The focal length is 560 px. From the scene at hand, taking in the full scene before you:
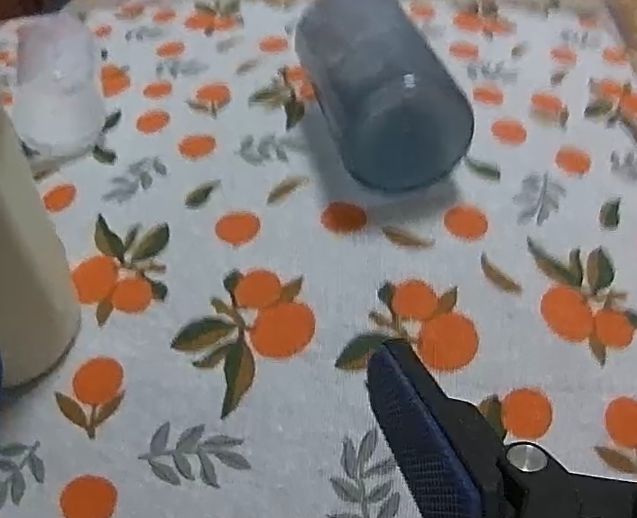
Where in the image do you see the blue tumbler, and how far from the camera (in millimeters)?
[385, 99], 221 millimeters

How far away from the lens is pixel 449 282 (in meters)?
0.229

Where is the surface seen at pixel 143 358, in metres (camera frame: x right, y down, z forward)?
(-0.067, 0.040, 0.209)

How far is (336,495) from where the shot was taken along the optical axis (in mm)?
174

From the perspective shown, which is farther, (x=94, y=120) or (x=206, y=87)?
(x=206, y=87)

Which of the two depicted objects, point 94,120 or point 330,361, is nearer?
point 330,361

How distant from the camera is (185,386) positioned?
201 mm

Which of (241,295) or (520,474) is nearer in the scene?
(520,474)

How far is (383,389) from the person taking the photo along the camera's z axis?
115mm

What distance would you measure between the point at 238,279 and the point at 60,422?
94mm

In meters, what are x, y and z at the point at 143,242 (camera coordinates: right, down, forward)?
(-0.080, -0.007, 0.248)

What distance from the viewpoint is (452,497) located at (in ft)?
0.266

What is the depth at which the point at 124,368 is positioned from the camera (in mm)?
206

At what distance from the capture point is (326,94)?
25.4 cm

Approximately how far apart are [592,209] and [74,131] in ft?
0.919

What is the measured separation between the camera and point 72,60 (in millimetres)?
276

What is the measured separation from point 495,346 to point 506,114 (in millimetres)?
152

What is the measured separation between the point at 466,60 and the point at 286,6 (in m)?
0.152
